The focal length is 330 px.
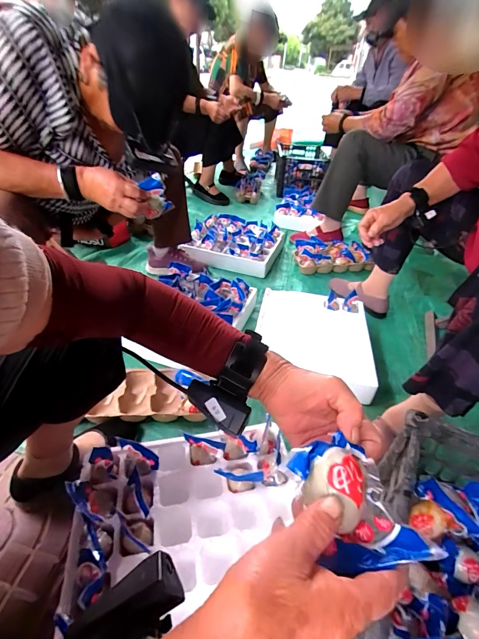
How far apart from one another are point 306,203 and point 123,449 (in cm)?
155.4

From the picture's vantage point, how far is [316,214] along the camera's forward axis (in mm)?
1613

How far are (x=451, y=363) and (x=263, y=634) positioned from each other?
495 mm

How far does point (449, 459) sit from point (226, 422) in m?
0.408

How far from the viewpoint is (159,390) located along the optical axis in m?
0.792

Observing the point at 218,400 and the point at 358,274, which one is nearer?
the point at 218,400

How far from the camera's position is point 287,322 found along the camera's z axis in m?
1.067

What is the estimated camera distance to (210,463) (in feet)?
1.975

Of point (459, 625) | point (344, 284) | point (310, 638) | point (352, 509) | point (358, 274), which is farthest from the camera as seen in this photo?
point (358, 274)

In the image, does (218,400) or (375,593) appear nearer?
(375,593)

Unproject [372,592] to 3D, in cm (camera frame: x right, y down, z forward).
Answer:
(7.9, 16.3, 19.5)

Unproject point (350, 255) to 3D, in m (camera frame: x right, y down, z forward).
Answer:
(0.450, -0.258, 1.324)

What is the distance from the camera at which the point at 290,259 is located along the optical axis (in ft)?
4.566

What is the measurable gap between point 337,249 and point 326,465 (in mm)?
1252

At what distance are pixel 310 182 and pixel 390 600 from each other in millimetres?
2194

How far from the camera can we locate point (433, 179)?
788 mm

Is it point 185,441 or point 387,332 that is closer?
point 185,441

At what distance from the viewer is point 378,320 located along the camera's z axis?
3.592 feet

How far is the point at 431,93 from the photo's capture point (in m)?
1.150

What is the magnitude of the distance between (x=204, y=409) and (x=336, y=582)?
181 mm

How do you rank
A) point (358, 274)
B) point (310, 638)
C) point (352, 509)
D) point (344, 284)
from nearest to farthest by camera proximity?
point (310, 638) < point (352, 509) < point (344, 284) < point (358, 274)

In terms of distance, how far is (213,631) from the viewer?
0.547 feet

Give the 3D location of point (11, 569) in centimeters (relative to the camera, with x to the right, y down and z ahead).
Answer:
(-36.4, 39.9, 52.2)
